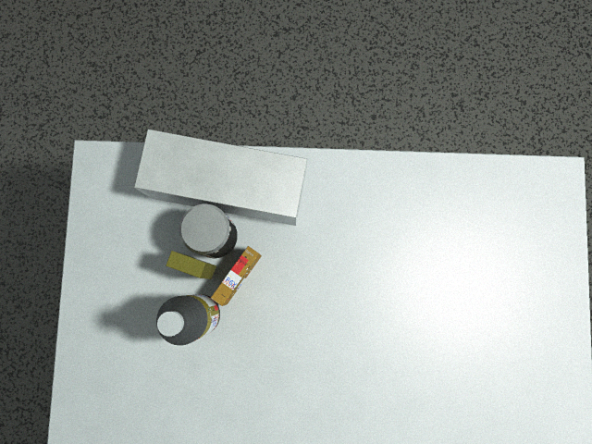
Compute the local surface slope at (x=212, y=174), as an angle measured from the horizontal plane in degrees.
0 degrees.
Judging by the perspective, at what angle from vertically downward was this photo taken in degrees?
7 degrees.
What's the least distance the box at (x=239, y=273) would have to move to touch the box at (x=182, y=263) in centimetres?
2.4 cm.
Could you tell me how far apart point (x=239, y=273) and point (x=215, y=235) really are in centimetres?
7.6 cm.
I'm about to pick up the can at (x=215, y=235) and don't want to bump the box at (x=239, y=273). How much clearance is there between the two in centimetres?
2.4 cm.
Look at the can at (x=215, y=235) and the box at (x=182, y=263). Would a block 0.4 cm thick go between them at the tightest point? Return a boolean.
True
